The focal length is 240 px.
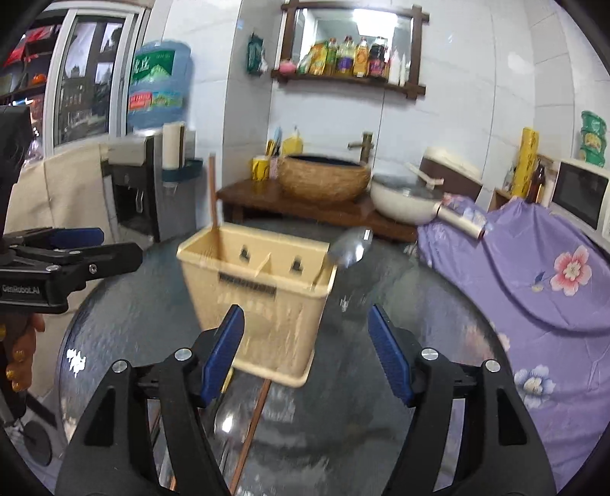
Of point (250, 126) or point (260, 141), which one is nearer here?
point (250, 126)

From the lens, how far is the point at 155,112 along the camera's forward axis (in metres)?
0.666

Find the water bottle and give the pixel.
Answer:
(158, 82)

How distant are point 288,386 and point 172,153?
2.684 feet

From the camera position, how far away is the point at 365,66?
821 mm

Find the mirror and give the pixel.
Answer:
(365, 23)

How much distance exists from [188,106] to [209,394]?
1.122 m

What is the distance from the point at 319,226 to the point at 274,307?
1.657 feet

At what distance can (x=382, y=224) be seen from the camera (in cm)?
75.3

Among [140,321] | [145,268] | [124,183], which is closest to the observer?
[140,321]

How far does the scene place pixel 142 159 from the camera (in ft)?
2.155

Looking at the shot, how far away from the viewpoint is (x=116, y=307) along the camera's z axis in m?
0.294

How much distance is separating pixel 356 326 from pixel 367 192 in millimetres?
788

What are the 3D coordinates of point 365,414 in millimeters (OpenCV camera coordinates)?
(70, 195, 214)

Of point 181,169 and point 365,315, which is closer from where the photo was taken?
point 365,315

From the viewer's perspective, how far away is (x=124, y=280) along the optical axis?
0.357 m

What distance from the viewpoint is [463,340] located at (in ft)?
1.033

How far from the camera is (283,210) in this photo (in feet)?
2.728

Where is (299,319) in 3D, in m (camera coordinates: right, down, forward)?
(-0.005, 0.061, 0.189)
